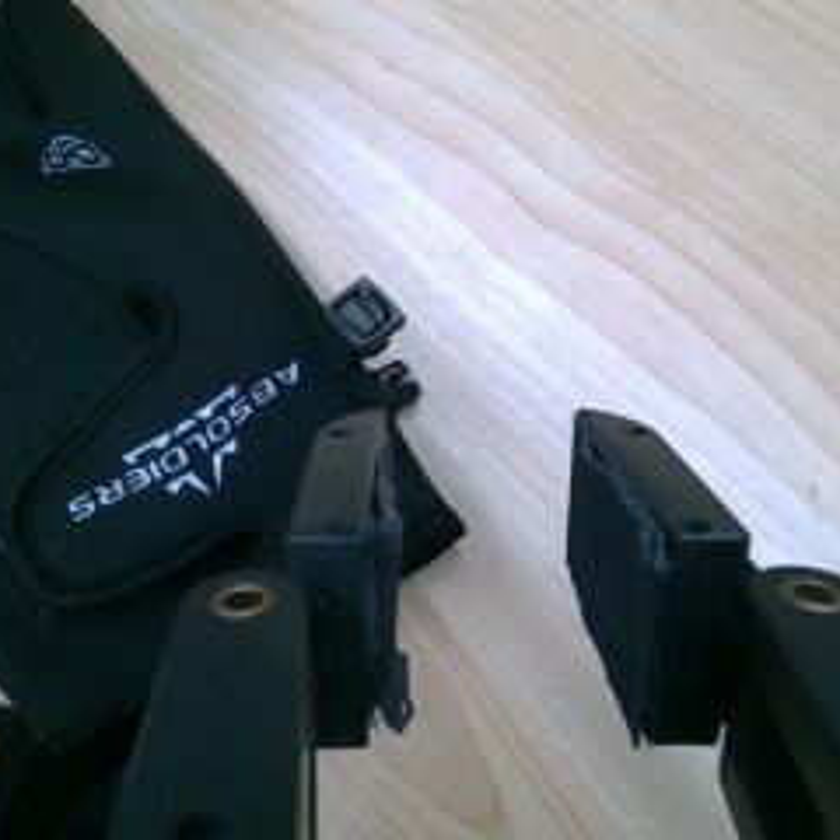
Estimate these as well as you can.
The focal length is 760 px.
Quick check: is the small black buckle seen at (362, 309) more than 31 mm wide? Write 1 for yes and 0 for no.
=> 0
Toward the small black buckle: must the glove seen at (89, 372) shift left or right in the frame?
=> right
